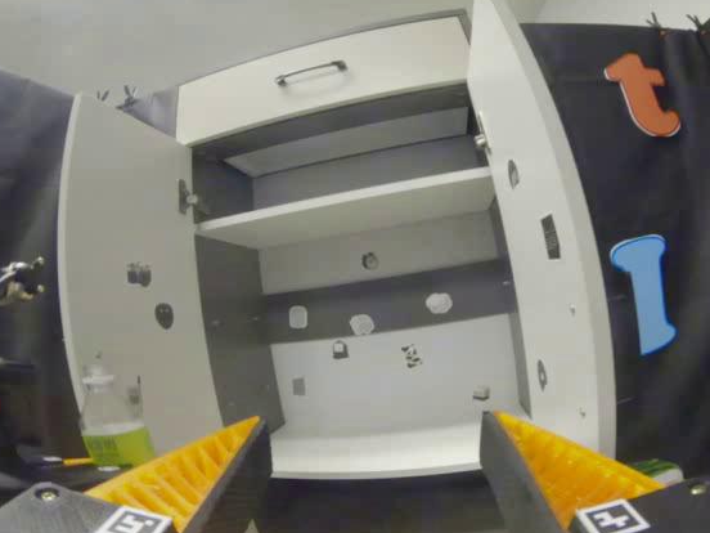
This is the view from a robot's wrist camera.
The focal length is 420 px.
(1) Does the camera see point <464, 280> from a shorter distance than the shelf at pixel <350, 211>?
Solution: No
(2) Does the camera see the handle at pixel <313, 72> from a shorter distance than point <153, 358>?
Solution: No
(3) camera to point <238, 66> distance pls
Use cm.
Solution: 64.8 centimetres
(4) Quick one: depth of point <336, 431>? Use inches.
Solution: 31.6 inches
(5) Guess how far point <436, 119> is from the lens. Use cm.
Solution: 70.1 centimetres
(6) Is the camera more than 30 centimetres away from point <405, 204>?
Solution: Yes
